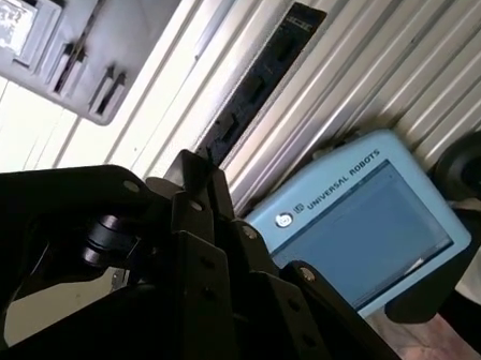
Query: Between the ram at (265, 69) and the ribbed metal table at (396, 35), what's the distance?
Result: Looks like 28.8 centimetres.
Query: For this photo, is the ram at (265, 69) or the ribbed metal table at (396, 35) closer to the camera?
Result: The nearer one is the ram.
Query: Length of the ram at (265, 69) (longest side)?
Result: 5.7 centimetres, roughly.
